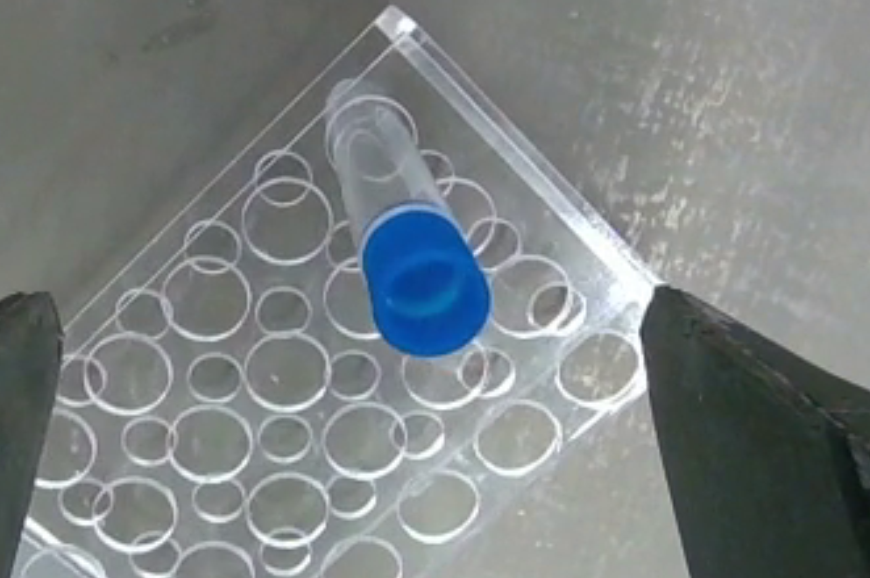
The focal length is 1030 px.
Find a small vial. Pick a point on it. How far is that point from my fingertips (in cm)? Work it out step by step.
Where the fingertips would meet: at (345, 320), depth ≈ 14.9 cm
Small vial: at (427, 290), depth ≈ 11.1 cm
Forward = object depth − fingertip depth = 11.1 − 14.9 = -3.8 cm
Right of the fingertips ≈ 0.8 cm
Down from the fingertips ≈ -0.8 cm
Distance = √(forward² + right² + down²) = √((-3.8)² + 0.8² + (-0.8)²) = 4.0 cm
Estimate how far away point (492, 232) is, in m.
0.202
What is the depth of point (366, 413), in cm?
21.1
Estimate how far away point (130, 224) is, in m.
0.197
